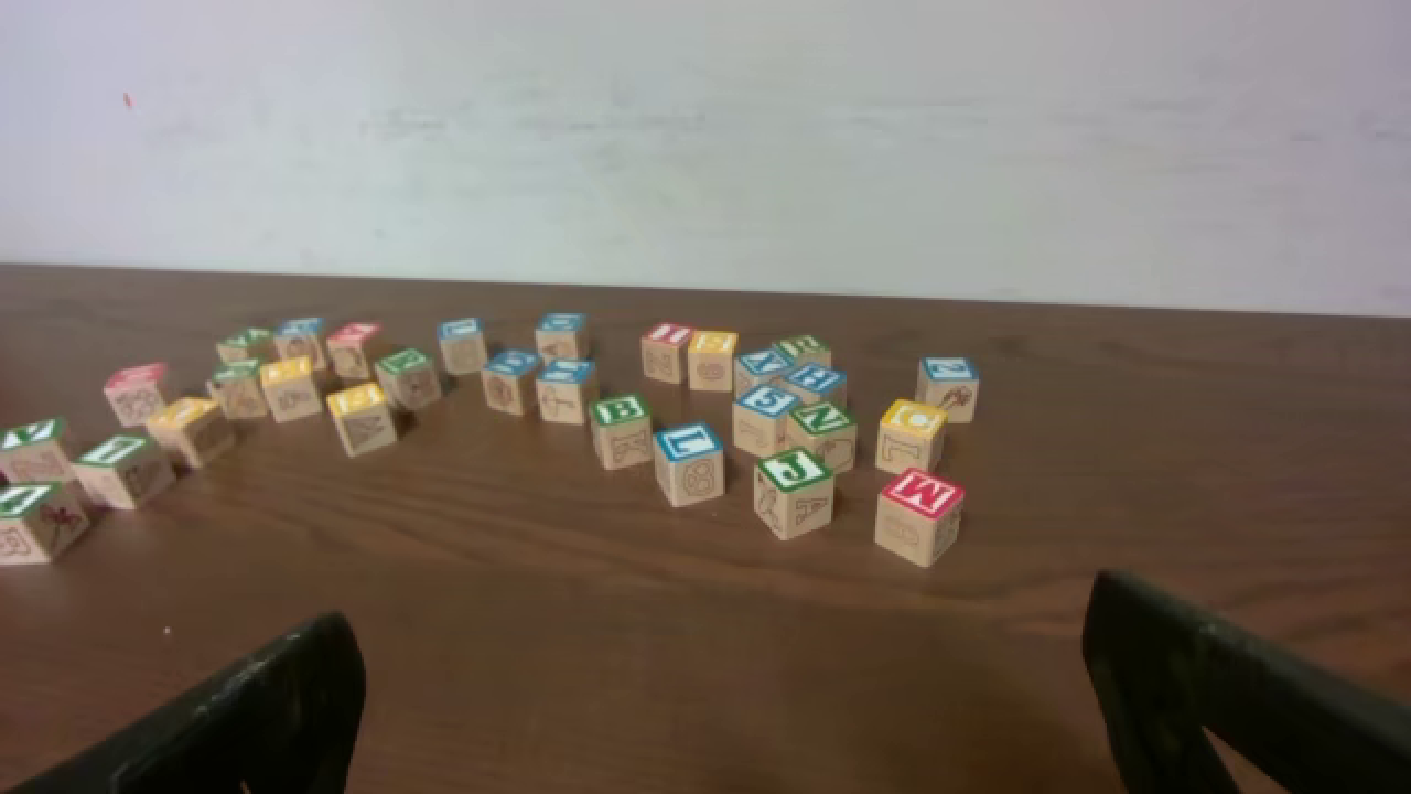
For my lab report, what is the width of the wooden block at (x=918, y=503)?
4.0cm

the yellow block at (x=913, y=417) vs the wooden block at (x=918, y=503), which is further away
The yellow block

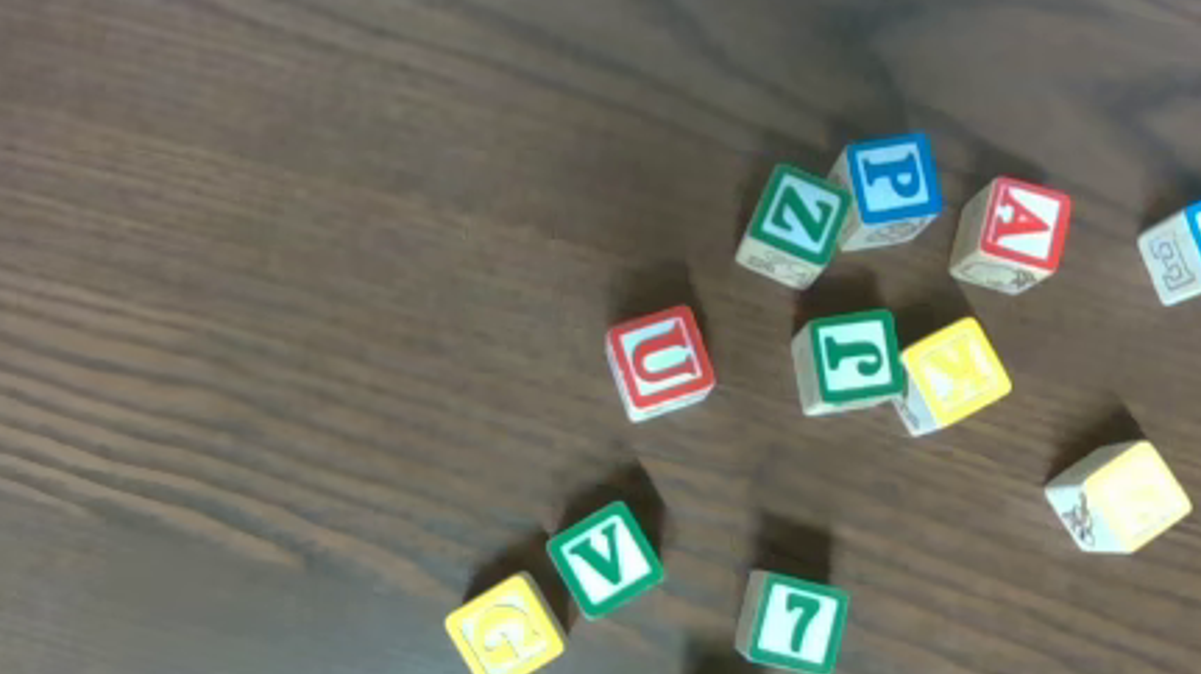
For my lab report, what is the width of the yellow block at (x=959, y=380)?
3.1cm

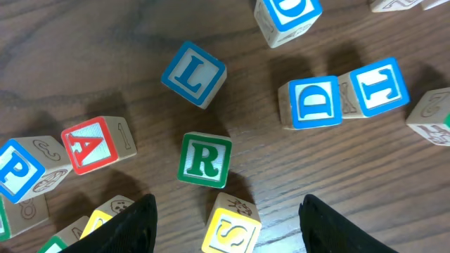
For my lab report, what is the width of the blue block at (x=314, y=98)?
3.0cm

